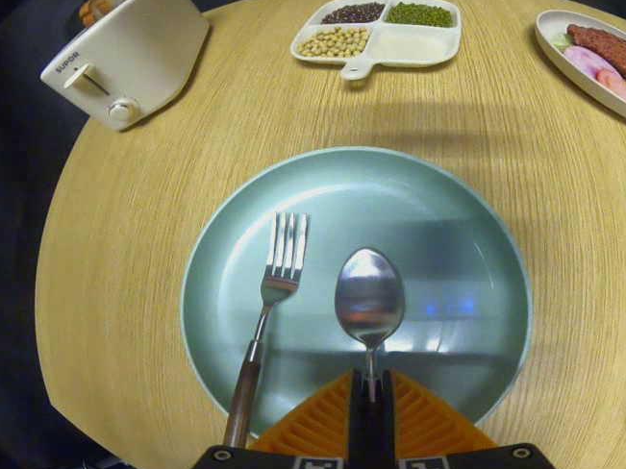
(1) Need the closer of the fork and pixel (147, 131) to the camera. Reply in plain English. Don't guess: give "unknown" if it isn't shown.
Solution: Closer: the fork
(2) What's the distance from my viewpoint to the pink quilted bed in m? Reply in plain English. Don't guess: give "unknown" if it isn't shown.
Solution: unknown
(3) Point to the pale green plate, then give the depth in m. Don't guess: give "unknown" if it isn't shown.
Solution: (424, 186), 0.180 meters
